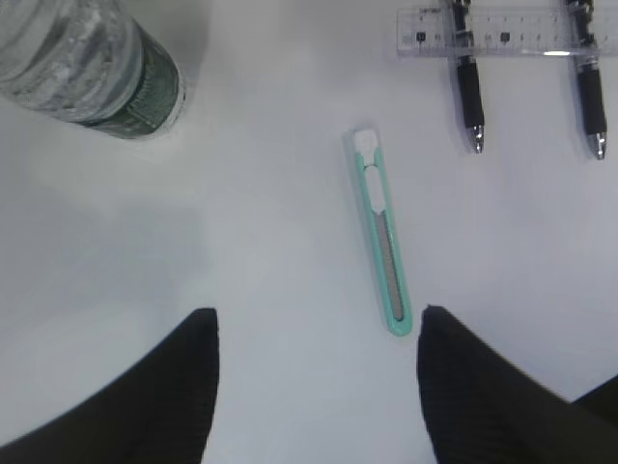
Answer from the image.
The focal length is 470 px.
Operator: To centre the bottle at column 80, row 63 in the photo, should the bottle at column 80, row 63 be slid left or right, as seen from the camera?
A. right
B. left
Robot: A
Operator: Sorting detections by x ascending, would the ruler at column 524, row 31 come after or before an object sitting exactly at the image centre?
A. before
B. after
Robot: B
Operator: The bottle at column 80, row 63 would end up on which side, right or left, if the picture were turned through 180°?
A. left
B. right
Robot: B
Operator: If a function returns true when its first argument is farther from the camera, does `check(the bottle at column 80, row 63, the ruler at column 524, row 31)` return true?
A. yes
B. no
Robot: B
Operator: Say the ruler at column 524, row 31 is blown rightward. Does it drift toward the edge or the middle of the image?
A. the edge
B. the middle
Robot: A
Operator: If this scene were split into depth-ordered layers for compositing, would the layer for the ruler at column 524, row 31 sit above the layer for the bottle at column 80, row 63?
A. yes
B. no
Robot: B
